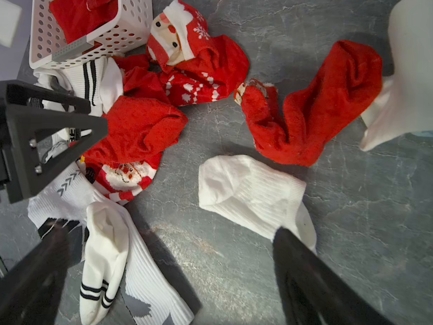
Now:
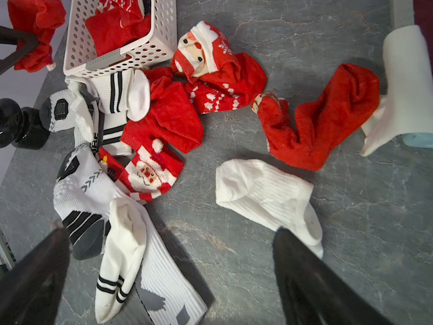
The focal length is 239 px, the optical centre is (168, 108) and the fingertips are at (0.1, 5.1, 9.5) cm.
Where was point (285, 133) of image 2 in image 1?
[271, 131]
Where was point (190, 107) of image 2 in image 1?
[166, 100]
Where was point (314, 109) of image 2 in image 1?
[306, 98]
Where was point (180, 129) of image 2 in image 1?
[158, 124]
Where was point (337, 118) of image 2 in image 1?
[332, 108]
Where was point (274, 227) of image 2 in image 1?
[262, 231]
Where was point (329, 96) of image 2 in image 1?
[323, 81]
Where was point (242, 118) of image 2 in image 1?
[226, 108]
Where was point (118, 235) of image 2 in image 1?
[97, 243]
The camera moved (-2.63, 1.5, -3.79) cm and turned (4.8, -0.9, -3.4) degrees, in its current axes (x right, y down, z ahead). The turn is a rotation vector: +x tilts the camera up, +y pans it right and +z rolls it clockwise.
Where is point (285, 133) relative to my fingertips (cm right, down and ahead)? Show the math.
In image 1: (271, 131)
Lens distortion: small
Corrected for the turn = (271, 131) rotated by (-4.8, 0.9, 3.4) degrees = (275, 158)
Shift in y = 158 - 133 = 25 px
Pixels from centre = 158 - 108 = 50 px
Depth = (focal length · move down - pixels from centre · move ahead) / shift = (239 · 1.5 - 50 · (-3.79)) / 25 = (358.5 - (-189.5)) / 25 = 548 / 25 = 21.9 cm
Right of the camera = (x - centre x) · depth / focal length = (285 - 168) · 21.9 / 239 = 10.7 cm
Down from the camera = (y - centre y) · depth / focal length = (133 - 108) · 21.9 / 239 = 2.3 cm
Offset = (right, down, depth) - fingertips = (10.7, 2.3, 21.9) - (0.1, 5.1, 9.5) = (10.6, -2.8, 12.4) cm
Is that point where the fingertips would close? no
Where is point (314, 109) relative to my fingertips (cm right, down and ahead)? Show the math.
In image 1: (306, 98)
Lens distortion: small, but non-square pixels can throw off triangulation
Depth ≈ 24.3 cm
Right of the camera = (x - centre x) · depth / focal length = (314 - 168) · 24.3 / 239 = 14.8 cm
Down from the camera = (y - centre y) · depth / focal length = (109 - 108) · 24.3 / 239 = 0.1 cm
Offset = (right, down, depth) - fingertips = (14.8, 0.1, 24.3) - (0.1, 5.1, 9.5) = (14.7, -5.0, 14.8) cm
Is that point where the fingertips would close? no
